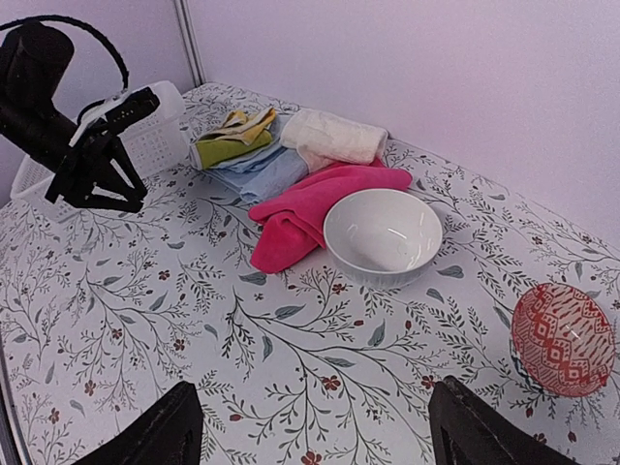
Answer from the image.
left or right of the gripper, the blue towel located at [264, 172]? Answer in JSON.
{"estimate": "left"}
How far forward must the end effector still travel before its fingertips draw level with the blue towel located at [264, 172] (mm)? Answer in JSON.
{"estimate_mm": 371}
